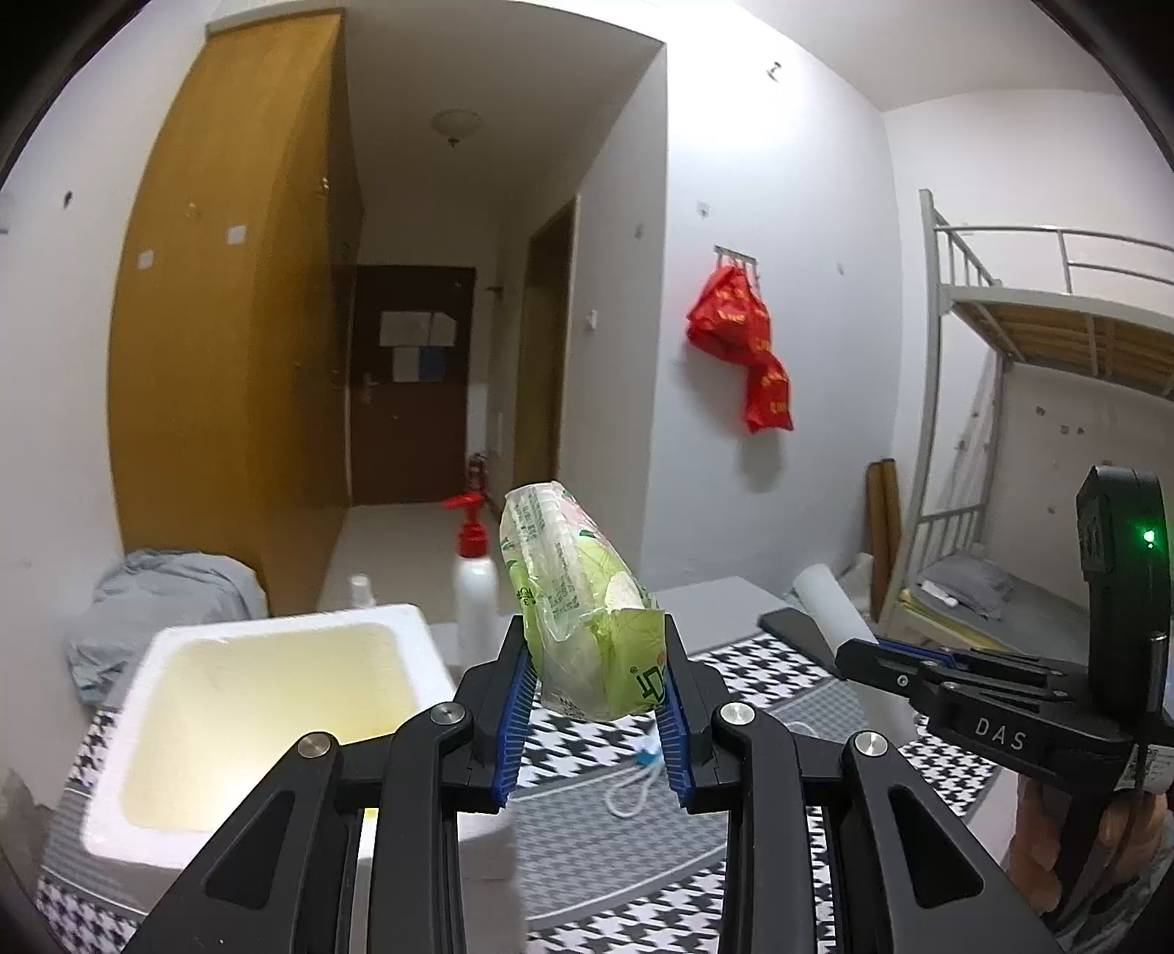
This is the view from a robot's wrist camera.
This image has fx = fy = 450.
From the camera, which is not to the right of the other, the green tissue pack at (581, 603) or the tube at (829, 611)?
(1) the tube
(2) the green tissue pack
(2)
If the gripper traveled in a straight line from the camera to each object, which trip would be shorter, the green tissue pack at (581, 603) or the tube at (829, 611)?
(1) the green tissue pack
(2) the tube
(1)
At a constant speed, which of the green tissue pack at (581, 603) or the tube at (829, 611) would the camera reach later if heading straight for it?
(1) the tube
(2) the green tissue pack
(1)
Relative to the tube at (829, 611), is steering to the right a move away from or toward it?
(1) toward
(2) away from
(1)
